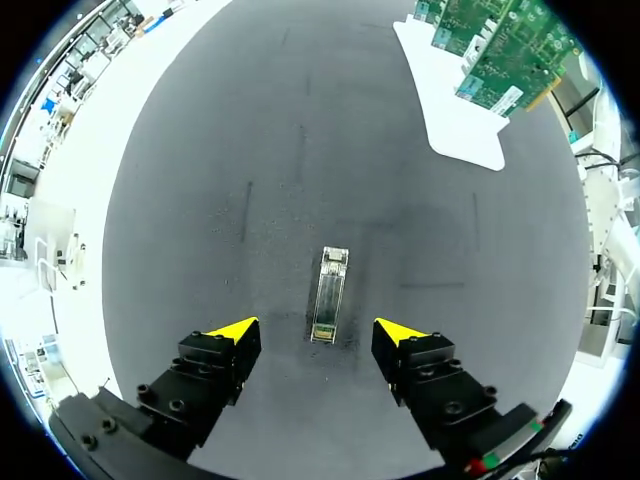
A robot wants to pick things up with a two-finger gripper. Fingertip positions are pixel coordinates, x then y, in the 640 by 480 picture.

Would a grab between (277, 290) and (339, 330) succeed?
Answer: No

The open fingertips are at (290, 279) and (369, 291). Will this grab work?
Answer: Yes

